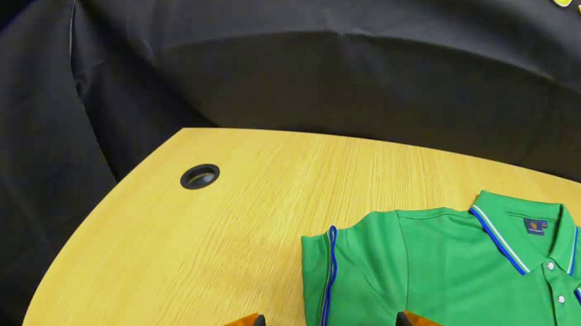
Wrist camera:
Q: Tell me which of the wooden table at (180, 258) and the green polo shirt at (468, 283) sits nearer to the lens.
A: green polo shirt
